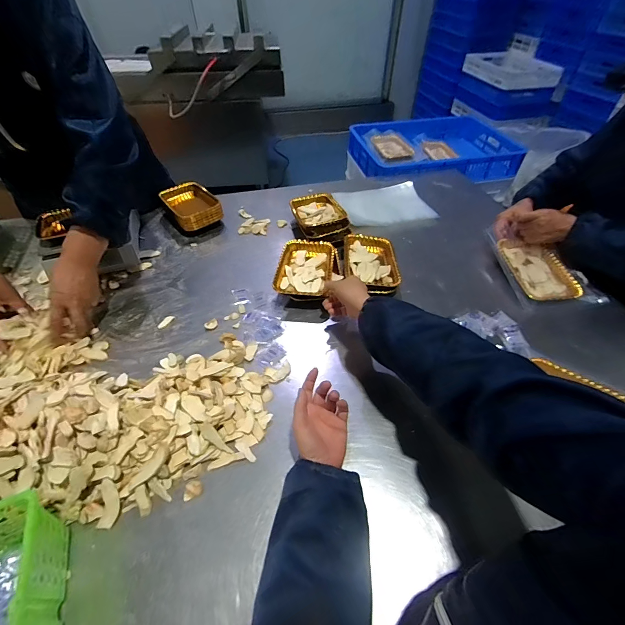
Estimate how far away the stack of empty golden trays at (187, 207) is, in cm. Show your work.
Endpoints: (179, 184), (207, 227)
Physical size ≈ 14.7 cm
Size in the image = √((207 − 179)² + (227 − 184)²) = 51 px
Focal length ≈ 320 px
Distance = focal length × physical size ÷ size in the image = 320 × 14.7 ÷ 51 = 92.2 cm
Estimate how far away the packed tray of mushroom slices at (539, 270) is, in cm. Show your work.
Endpoints: (496, 242), (582, 295)
Physical size ≈ 22.9 cm
Size in the image = √((582 − 496)² + (295 − 242)²) = 101 px
Distance = focal length × physical size ÷ size in the image = 320 × 22.9 ÷ 101 = 72.6 cm
